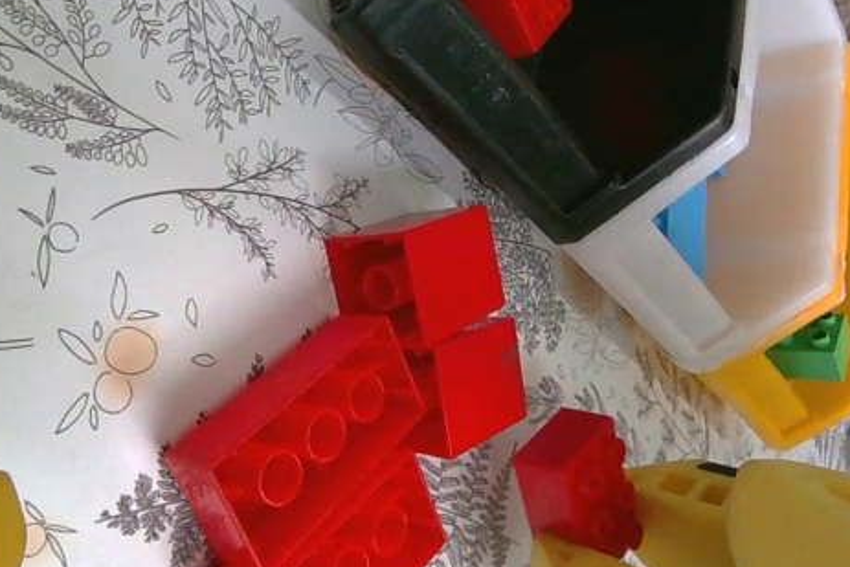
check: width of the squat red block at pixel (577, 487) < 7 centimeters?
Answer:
Yes
